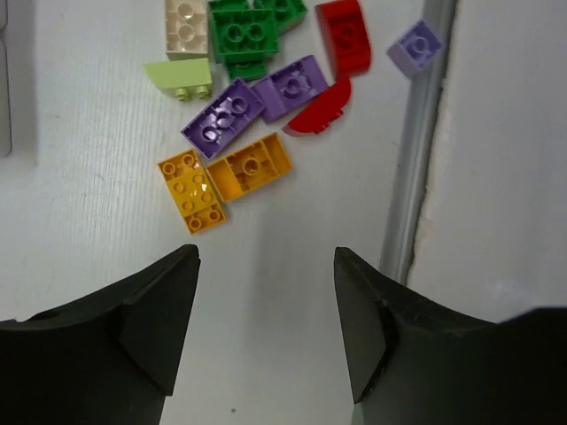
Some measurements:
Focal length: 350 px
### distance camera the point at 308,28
29.7 cm, roughly.

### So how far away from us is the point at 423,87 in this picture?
Looks like 31.9 cm.

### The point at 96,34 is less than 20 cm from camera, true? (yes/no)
no

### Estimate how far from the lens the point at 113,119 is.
Close to 28.1 cm.

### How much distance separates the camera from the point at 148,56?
I'd say 28.0 cm.

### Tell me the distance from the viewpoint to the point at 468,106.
About 32.2 cm.

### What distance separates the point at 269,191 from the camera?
The point at 269,191 sits about 30.6 cm away.

